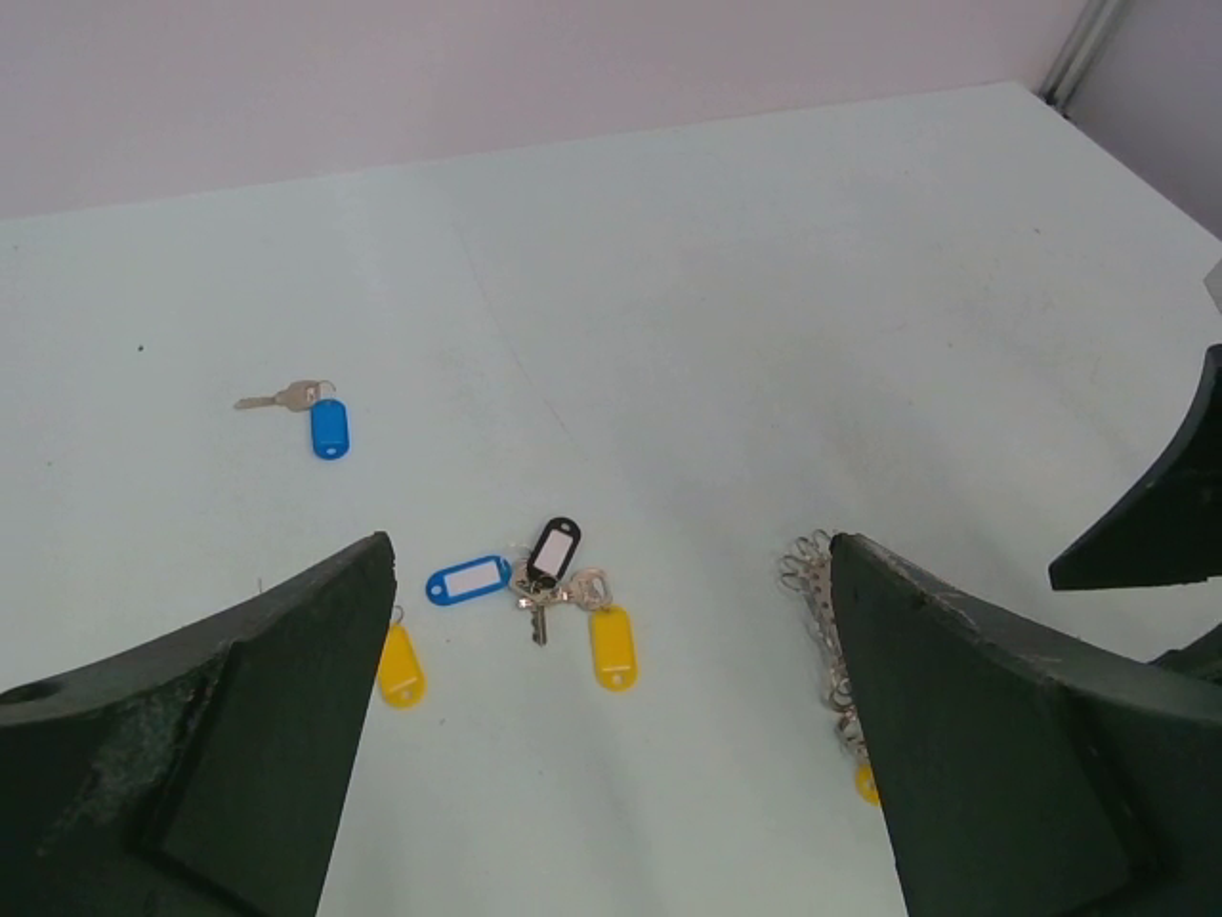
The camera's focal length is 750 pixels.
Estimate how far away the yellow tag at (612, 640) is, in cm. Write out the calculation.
Actual size ≈ 4.5 cm
Edge pixels: (608, 606), (618, 689)
Apparent size = sqrt((618 - 608)^2 + (689 - 606)^2) = 84 px
Distance = focal length * actual size / apparent size = 750 * 4.5 / 84 = 40.2 cm
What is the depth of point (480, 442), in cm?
47.9
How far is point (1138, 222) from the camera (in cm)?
70.3
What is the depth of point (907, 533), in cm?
46.7
